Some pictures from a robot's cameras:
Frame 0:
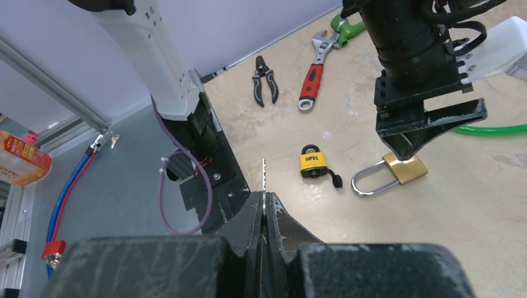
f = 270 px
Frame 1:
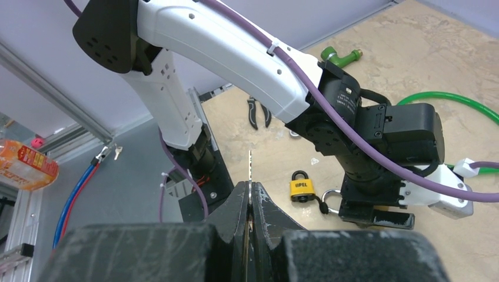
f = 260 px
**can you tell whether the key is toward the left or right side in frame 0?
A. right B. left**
B. left

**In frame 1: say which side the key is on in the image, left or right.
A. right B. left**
B. left

